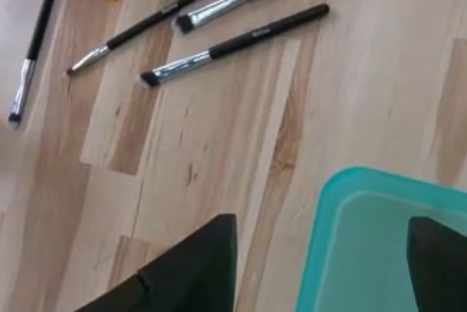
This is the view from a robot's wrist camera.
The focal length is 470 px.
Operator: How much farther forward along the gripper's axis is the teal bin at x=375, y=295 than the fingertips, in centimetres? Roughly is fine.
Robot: That'd be 14 cm.
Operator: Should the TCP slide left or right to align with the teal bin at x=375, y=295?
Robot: Looks like right.
